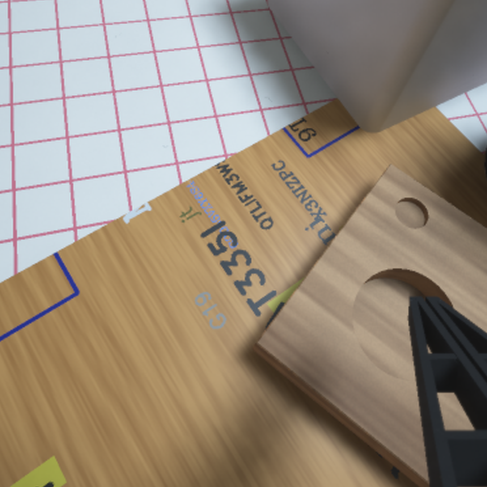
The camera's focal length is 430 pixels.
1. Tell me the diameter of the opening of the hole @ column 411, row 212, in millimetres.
Approx. 14 millimetres
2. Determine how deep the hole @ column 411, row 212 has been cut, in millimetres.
Approx. 4 millimetres
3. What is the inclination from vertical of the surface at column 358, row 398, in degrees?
Approx. 90°
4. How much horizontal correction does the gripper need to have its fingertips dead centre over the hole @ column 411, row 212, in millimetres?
Approx. 56 millimetres
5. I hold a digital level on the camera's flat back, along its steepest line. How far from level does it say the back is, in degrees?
Approx. 21°
